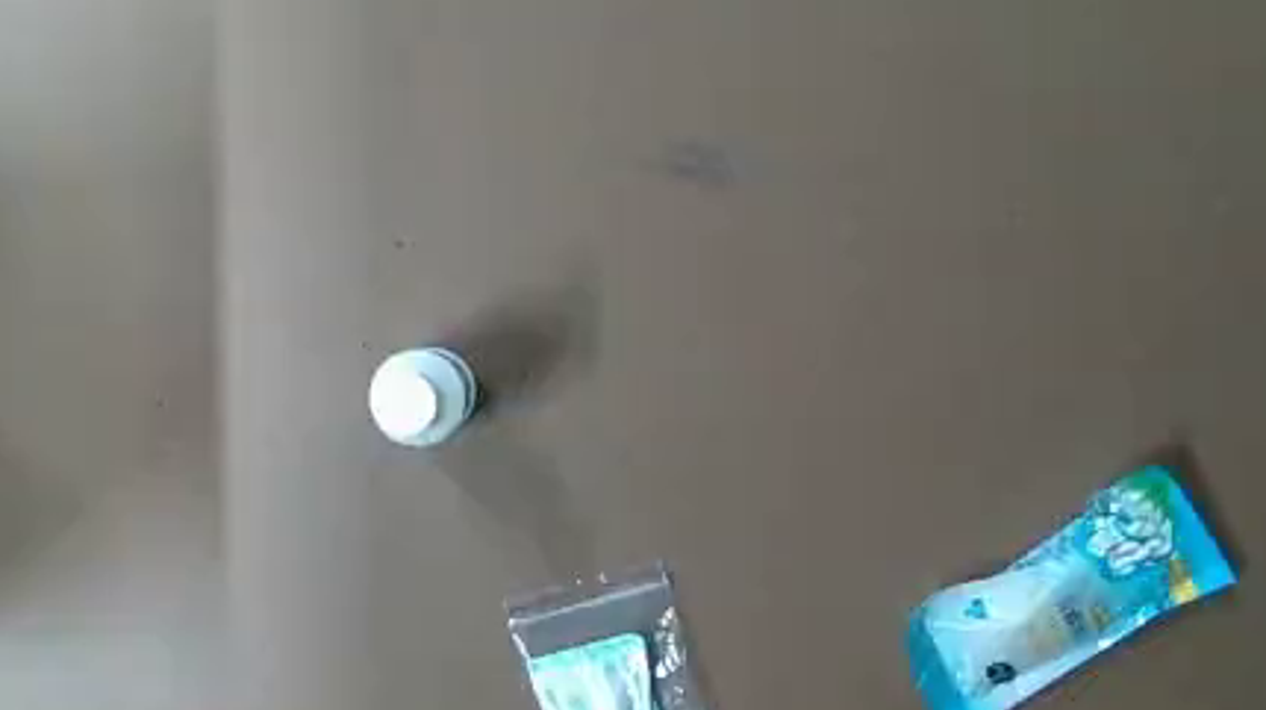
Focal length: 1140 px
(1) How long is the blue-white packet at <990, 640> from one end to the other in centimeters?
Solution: 16.6 cm
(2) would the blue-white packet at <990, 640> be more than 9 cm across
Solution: nope
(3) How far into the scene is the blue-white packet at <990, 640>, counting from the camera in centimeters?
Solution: 60.3 cm
